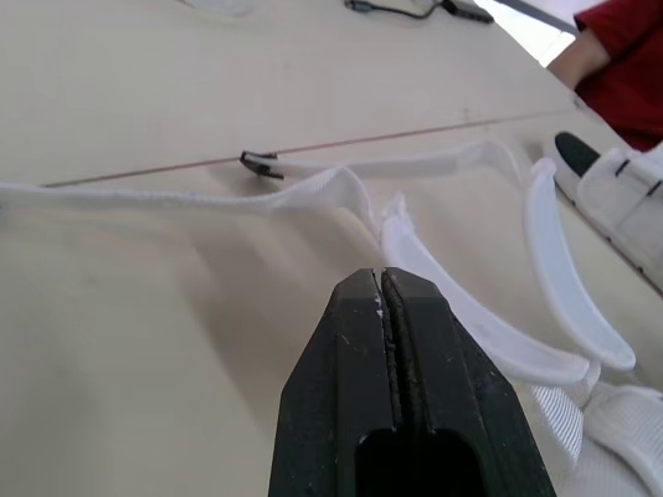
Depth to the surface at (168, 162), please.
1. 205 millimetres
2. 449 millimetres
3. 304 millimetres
1. 205 millimetres
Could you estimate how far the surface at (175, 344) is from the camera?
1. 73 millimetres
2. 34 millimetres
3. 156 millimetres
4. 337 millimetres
3. 156 millimetres
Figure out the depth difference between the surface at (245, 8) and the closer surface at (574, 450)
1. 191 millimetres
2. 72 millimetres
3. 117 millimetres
1. 191 millimetres
